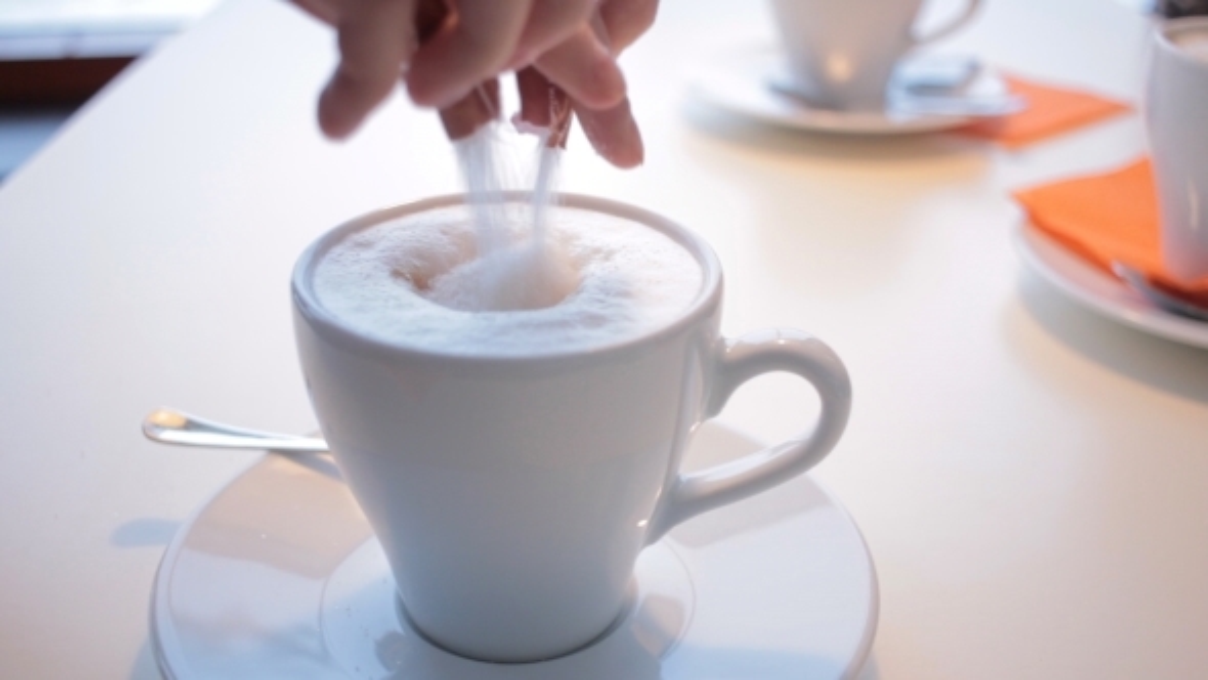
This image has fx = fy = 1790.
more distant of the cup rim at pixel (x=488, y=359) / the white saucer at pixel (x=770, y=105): white saucer
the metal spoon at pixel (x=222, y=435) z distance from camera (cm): 46.2
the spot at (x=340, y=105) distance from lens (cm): 36.0
